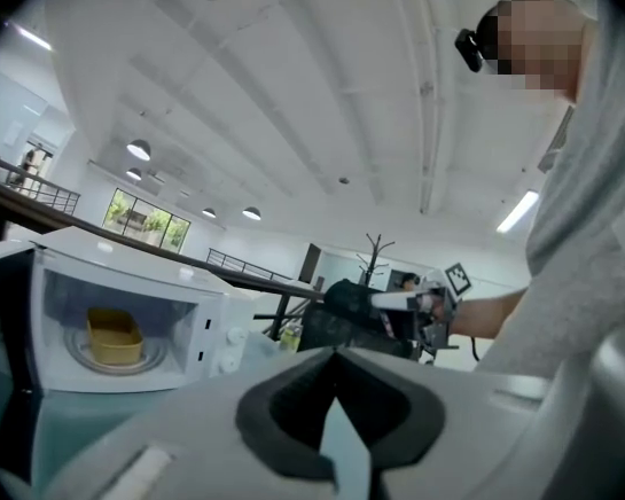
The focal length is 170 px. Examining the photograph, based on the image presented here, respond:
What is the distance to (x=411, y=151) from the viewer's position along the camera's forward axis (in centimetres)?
255.5

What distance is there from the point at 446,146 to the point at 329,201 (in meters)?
3.529

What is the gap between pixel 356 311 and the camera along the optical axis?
2.486 ft

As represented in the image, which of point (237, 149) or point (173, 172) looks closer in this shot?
point (237, 149)

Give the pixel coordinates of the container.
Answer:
(115,336)

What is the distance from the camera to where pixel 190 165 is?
485.5 centimetres

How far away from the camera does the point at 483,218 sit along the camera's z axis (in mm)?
2840

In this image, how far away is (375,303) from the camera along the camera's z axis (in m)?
0.258

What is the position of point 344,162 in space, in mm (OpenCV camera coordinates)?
(697, -1987, 3655)

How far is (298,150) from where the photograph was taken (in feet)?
11.962

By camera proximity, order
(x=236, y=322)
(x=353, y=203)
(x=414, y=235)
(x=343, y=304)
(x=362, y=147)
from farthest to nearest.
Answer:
1. (x=353, y=203)
2. (x=414, y=235)
3. (x=362, y=147)
4. (x=343, y=304)
5. (x=236, y=322)

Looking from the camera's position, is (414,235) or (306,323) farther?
(414,235)

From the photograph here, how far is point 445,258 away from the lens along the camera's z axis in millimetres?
3224

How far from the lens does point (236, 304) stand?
0.360 meters

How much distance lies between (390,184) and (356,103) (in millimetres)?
1971

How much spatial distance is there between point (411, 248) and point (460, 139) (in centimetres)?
248.7

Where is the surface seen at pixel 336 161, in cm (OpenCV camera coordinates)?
(52.3, -203.2, 370.6)

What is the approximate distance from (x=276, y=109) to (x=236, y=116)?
3.249 feet
